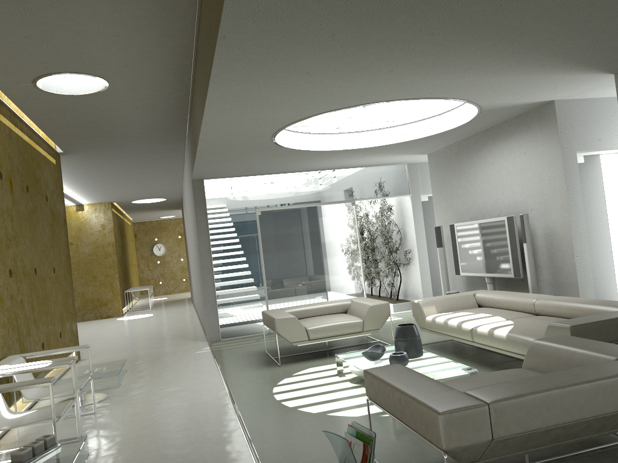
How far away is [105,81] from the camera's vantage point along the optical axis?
5.47 meters

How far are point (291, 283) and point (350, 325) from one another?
109 inches

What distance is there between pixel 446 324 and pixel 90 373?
12.0ft

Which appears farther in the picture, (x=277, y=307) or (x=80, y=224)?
(x=80, y=224)

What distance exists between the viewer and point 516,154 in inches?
266

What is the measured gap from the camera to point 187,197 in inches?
471

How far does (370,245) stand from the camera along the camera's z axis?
12126 mm

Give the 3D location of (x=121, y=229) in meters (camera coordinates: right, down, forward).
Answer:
(-6.20, -0.07, 17.71)

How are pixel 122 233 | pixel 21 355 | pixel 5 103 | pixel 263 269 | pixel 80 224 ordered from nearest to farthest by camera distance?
pixel 21 355, pixel 5 103, pixel 263 269, pixel 80 224, pixel 122 233

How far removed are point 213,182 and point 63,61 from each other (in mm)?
4237

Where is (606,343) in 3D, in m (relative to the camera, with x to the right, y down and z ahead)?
(1.82, 0.68, 3.27)

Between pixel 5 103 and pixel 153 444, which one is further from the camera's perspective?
pixel 5 103

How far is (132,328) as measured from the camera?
11.9 meters

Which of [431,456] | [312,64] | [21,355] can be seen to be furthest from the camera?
[21,355]

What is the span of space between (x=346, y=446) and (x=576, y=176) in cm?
452

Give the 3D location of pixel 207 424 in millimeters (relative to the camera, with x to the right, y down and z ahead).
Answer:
(-841, 1604, 4451)

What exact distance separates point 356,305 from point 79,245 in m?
10.7

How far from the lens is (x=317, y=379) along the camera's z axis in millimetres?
5522

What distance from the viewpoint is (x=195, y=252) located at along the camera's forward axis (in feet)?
35.3

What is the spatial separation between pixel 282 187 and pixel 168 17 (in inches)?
204

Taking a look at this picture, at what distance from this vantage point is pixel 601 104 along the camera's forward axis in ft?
20.2

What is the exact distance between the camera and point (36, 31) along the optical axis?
4217mm

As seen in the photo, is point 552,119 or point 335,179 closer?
point 552,119
